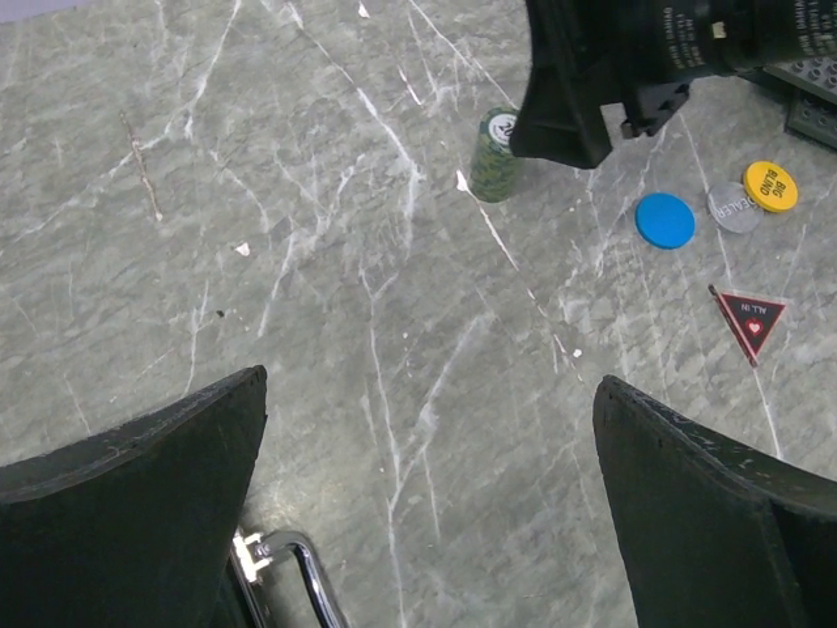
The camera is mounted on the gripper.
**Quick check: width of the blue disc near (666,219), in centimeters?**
5.0

